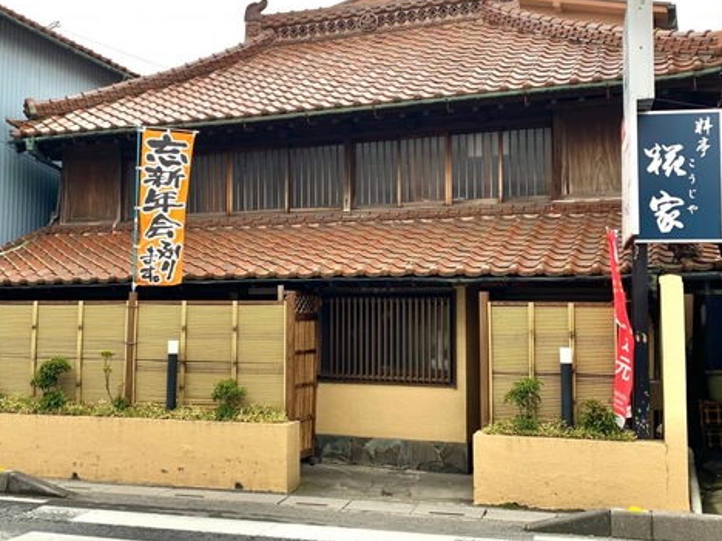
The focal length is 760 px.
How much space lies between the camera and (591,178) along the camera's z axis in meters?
12.1

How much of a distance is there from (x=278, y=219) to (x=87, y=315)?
3.74 metres

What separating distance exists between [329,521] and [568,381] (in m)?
3.35

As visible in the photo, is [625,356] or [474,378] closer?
[625,356]

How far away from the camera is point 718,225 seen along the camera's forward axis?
8.97 metres

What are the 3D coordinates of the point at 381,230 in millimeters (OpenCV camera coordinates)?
(333, -655, 12444)

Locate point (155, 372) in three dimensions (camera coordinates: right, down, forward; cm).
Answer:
(-304, 150, 1111)

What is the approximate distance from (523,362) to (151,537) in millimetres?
4973

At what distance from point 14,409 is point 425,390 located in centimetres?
616

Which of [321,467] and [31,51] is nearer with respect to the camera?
[321,467]

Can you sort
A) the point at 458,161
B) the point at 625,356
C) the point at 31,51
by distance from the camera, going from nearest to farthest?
the point at 625,356, the point at 458,161, the point at 31,51

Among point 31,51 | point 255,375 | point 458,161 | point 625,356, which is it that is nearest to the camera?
point 625,356

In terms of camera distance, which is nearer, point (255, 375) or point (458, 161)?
point (255, 375)

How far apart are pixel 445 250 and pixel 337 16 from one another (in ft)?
25.3

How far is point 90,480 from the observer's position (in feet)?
34.9

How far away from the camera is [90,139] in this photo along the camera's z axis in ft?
46.5

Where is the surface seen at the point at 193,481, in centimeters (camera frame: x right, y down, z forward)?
(-228, 287, 1031)

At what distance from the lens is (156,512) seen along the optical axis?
9.01 metres

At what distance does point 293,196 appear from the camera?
535 inches

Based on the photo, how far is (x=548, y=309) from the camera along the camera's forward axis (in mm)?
9884

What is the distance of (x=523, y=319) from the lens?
32.6ft

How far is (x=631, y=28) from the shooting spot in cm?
885

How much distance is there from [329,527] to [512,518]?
2.13m
